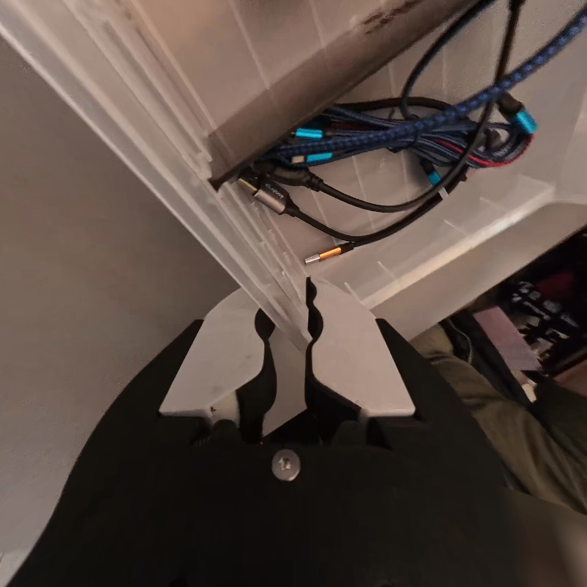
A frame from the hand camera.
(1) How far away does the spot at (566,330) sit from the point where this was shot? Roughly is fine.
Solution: 153 centimetres
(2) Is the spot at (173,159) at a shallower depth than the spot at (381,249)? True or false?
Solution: true
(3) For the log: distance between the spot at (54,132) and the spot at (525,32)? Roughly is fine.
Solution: 27 centimetres
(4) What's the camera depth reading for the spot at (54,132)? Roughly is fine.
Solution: 11 centimetres
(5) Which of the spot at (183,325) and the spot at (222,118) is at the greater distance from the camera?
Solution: the spot at (183,325)
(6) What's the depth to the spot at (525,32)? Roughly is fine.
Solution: 15 centimetres
